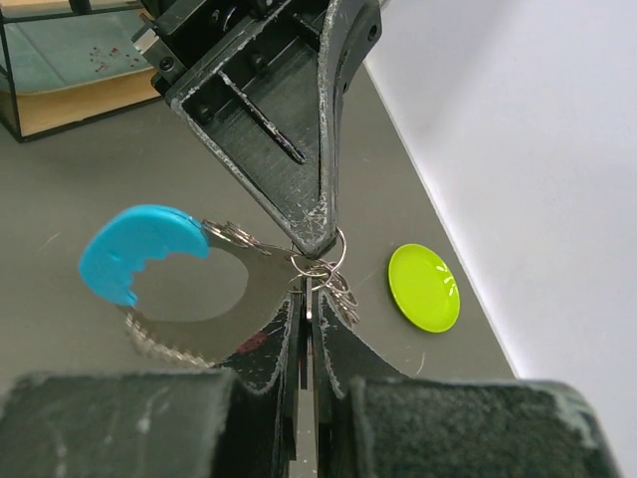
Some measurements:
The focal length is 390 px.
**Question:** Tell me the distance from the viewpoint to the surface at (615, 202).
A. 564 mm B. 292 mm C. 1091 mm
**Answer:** A. 564 mm

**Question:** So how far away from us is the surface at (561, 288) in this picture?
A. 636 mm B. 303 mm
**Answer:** A. 636 mm

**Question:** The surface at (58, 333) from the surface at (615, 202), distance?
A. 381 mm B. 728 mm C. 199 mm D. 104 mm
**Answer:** B. 728 mm

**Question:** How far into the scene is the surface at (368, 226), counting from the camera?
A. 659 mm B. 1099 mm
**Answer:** A. 659 mm

